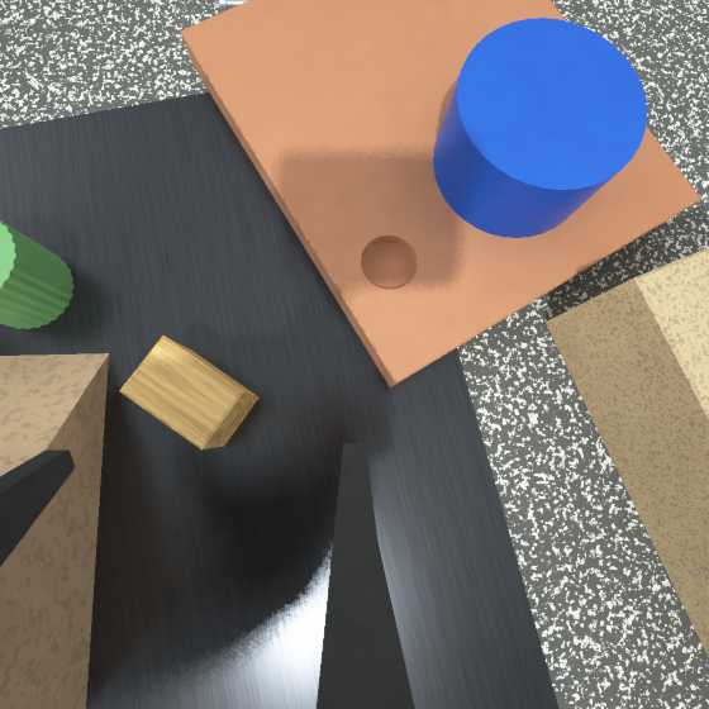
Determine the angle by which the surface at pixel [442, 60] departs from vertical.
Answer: Around 90 deg
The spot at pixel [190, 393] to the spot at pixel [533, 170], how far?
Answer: Around 0.113 meters
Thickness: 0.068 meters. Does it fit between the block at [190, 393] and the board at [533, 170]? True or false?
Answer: False
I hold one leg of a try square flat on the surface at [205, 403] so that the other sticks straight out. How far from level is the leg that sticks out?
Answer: Around 90 deg
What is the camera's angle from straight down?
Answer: Around 10 deg
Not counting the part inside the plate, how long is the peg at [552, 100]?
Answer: Around 0.030 meters
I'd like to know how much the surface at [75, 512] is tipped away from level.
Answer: Around 90 deg
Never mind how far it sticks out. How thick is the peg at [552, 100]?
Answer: Around 0.054 meters
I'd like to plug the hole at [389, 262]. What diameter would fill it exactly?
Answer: Around 0.019 meters
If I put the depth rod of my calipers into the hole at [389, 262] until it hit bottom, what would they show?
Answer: Around 0.006 meters
